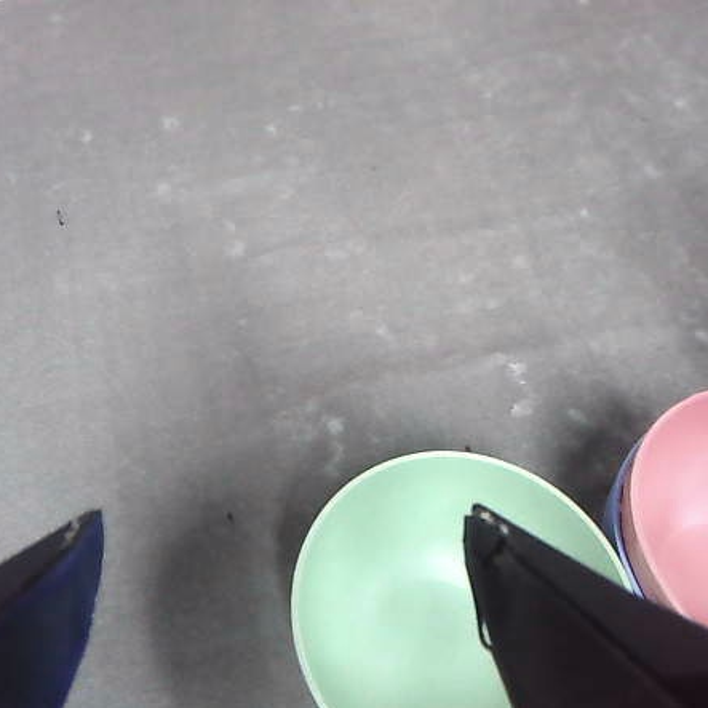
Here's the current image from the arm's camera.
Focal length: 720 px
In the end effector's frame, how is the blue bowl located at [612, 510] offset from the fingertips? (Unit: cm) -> 16.0 centimetres to the right; 11.1 centimetres down; 19.7 centimetres forward.
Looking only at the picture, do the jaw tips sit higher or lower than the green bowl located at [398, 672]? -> Higher.
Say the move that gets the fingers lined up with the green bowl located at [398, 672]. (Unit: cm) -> 5.7 centimetres to the right; 19.0 centimetres down.
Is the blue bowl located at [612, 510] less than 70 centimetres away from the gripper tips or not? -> Yes.
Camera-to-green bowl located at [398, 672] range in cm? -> 36.4 centimetres.
